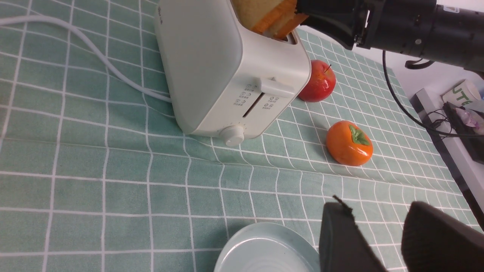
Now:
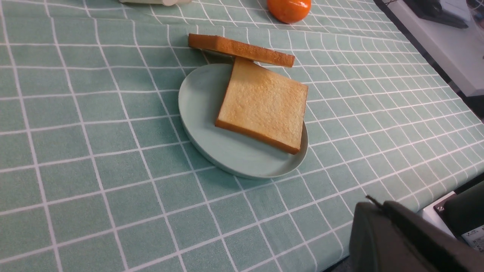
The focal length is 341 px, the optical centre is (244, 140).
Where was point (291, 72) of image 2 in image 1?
hidden
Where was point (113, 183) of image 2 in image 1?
out of view
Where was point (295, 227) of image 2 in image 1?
out of view
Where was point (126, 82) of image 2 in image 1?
[162, 235]
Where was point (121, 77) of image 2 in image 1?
[159, 228]
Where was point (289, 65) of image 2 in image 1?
hidden
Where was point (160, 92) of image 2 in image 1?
[194, 251]
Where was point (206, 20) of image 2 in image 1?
[262, 154]
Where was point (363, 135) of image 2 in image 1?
out of view
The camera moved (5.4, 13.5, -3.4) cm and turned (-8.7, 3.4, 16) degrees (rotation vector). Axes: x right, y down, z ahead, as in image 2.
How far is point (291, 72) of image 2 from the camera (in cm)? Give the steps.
Same point in image 1: hidden, so can't triangulate
Depth by eye ≈ 59.9 cm
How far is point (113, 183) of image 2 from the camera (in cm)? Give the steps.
Same point in image 1: out of view, so can't triangulate
Depth by eye ≈ 32.1 cm
